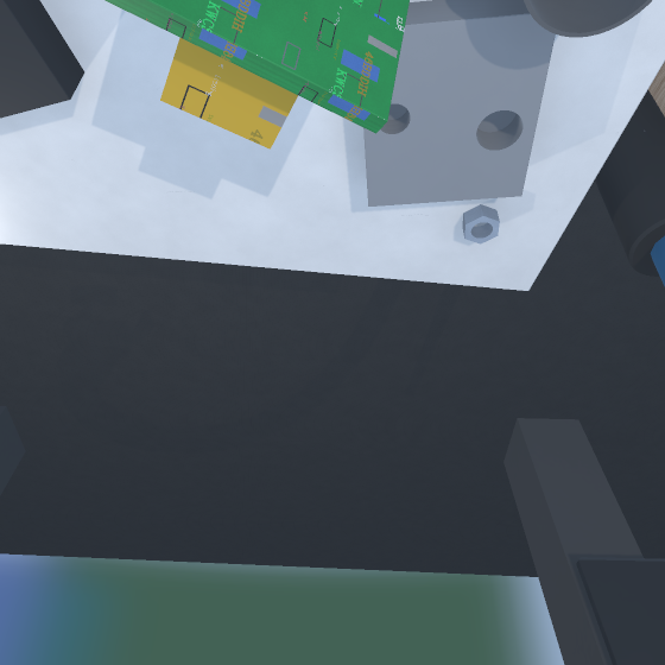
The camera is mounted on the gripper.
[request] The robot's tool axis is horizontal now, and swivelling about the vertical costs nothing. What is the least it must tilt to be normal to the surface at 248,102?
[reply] 90°.
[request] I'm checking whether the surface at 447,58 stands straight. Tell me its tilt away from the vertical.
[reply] 90°.
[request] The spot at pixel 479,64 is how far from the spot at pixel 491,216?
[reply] 17 centimeters.
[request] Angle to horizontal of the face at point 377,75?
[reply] 69°.
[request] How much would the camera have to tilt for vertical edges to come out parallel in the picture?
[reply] 37°.
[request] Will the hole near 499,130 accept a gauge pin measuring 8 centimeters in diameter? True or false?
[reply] False.
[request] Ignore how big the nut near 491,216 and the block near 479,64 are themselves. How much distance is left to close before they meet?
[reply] 3 centimeters.
